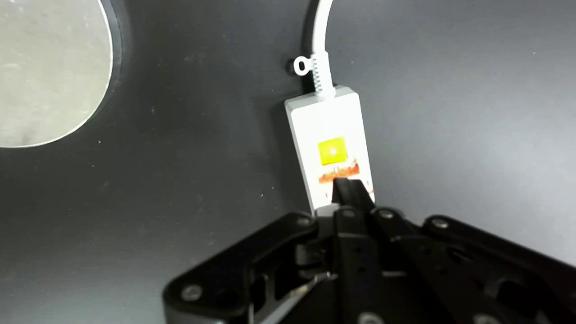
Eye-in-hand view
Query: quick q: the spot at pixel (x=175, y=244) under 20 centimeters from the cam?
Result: No.
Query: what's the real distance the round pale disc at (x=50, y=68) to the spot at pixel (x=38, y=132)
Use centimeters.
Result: 4.5 centimeters.
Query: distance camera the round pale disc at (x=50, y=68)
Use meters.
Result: 0.208 meters.
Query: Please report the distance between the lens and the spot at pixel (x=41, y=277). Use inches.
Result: 11.2 inches.
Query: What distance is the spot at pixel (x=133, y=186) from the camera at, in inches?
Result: 10.5 inches.
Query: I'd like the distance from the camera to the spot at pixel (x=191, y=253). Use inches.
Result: 11.8 inches.
